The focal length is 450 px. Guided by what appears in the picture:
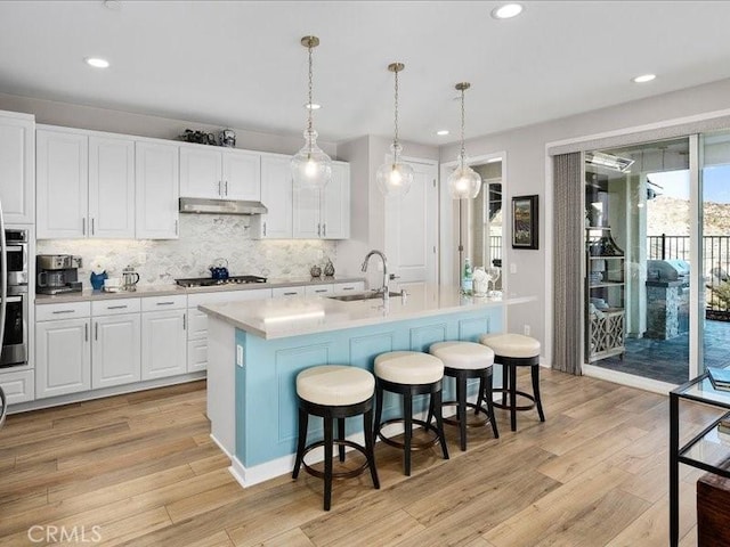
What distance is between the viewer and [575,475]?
8.89 feet

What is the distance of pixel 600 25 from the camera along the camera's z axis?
9.24 feet

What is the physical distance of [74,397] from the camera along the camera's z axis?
4.00 metres

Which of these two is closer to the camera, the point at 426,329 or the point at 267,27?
the point at 267,27

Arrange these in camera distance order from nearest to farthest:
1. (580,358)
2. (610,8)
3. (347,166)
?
(610,8), (580,358), (347,166)

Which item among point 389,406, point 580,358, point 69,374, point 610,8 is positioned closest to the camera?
point 610,8

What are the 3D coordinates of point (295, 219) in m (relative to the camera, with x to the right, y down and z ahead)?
(-0.84, -0.66, 5.49)

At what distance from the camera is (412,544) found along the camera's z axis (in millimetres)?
2100

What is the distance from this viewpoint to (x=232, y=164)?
498 centimetres

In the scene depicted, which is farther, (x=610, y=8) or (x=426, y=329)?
(x=426, y=329)

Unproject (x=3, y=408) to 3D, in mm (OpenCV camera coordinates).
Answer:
(-1264, 473, 1582)

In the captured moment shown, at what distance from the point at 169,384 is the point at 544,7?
4.38 metres

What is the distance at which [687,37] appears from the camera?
296 cm

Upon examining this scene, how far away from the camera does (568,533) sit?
219cm

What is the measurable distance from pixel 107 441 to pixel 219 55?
9.37ft

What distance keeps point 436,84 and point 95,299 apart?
349 cm

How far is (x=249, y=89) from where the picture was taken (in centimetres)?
393

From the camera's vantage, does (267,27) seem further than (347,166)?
No

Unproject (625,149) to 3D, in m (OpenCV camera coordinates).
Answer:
(2.60, -1.23, 4.51)

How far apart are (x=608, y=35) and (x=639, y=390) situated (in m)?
3.16

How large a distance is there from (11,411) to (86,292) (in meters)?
1.12

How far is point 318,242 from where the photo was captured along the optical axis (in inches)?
238

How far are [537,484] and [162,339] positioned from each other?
345 centimetres
